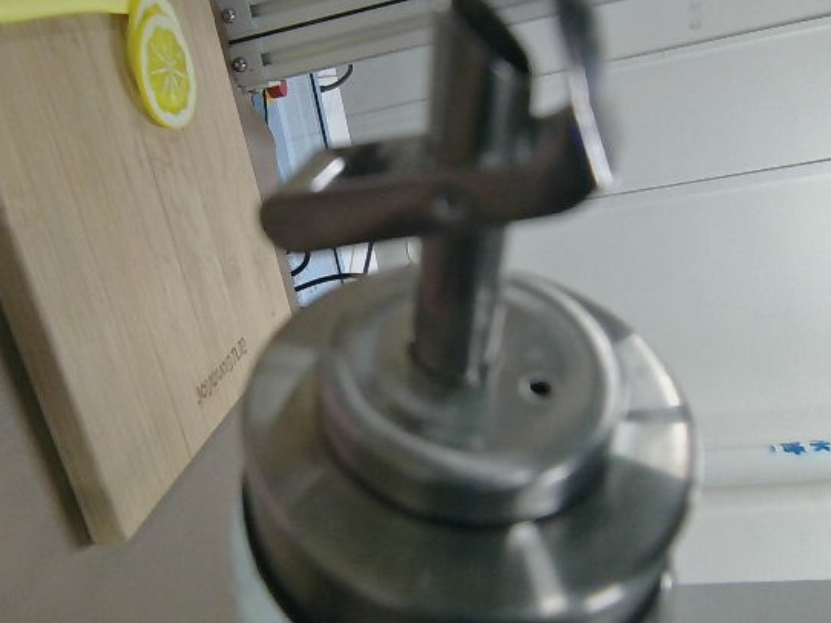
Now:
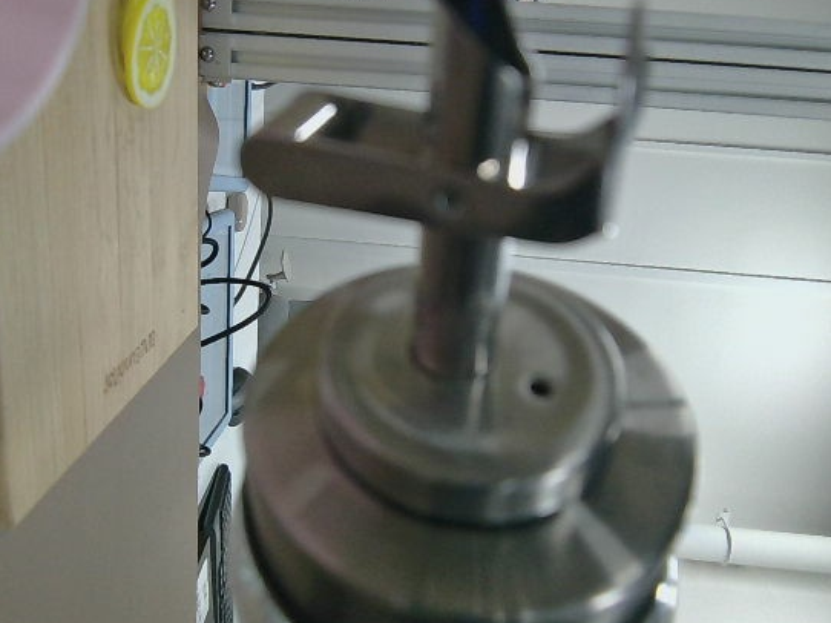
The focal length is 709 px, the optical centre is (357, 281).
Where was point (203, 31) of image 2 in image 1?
[229, 44]
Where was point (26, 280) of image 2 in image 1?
[83, 311]
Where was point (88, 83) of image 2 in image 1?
[105, 118]
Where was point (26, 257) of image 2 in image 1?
[77, 290]
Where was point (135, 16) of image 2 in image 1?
[137, 43]
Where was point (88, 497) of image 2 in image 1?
[214, 506]
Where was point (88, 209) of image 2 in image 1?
[135, 235]
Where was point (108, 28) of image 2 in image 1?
[114, 62]
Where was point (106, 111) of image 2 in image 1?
[132, 140]
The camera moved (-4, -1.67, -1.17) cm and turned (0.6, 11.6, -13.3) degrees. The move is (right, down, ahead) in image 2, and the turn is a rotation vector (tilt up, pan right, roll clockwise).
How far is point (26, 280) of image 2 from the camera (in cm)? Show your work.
Match in image 1: (83, 311)
Lens distortion: small
With the camera's turn undone = (83, 311) rotated by (-0.6, -11.6, 13.3) degrees = (-98, 233)
Disparity in x = -98 - 26 = -124 px
Pixels from centre = -98 - 357 = -455 px
Depth = (focal length × move right - pixels from centre × move ahead) / disparity = (709 × (-4) - (-455) × (-1.17)) / (-124) = (-2836 - 532.35) / (-124) = -3368.35 / (-124) = 27.2 cm
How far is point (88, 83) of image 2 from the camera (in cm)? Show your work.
Match in image 1: (105, 118)
Lens distortion: small
With the camera's turn undone = (105, 118) rotated by (-0.6, -11.6, 13.3) degrees = (-19, 35)
Disparity in x = -19 - 88 = -107 px
Pixels from centre = -19 - 357 = -376 px
Depth = (focal length × move right - pixels from centre × move ahead) / disparity = (709 × (-4) - (-376) × (-1.17)) / (-107) = (-2836 - 439.92) / (-107) = -3275.92 / (-107) = 30.6 cm
